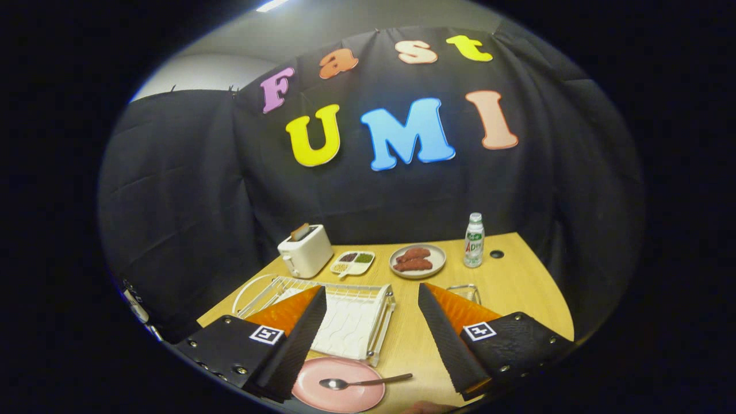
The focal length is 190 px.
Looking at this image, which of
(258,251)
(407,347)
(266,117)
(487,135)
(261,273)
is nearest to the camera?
(407,347)

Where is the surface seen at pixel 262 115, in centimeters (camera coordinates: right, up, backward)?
(-64.9, 66.3, -80.5)

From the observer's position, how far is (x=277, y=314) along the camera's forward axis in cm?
8.9

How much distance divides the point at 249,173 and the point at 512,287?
1356 millimetres

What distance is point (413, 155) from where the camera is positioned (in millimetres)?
704

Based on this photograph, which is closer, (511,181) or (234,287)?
(511,181)

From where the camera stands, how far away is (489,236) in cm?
71.4

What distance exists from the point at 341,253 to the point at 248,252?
67.9cm

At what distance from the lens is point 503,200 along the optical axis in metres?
0.654

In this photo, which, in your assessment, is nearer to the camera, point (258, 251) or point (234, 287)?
point (234, 287)

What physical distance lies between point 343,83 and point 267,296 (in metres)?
1.069

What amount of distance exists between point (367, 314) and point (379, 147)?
68.2 cm

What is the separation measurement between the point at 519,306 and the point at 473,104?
81.0 centimetres

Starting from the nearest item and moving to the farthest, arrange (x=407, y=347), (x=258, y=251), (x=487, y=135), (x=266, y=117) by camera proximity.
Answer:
1. (x=407, y=347)
2. (x=487, y=135)
3. (x=266, y=117)
4. (x=258, y=251)

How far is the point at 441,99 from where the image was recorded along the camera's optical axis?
0.590 meters

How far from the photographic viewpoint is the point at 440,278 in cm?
50.9

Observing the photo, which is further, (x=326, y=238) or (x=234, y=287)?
(x=234, y=287)

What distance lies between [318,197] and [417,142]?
1.727ft

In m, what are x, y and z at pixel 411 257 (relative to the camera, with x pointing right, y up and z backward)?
(0.133, -0.172, -0.637)

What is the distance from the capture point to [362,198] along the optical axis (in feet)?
2.654

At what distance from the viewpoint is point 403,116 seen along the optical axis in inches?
25.88

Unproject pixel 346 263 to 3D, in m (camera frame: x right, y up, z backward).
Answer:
(-0.104, -0.212, -0.686)

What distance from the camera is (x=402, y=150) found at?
708 millimetres
